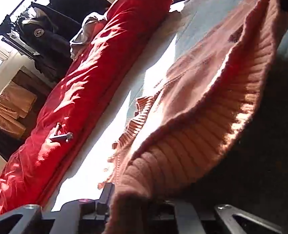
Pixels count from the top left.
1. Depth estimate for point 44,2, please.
2.174 metres
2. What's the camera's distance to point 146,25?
0.956 metres
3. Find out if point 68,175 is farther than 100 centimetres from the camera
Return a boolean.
false
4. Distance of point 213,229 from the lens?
0.084 metres
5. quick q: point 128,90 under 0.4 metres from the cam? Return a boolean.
false
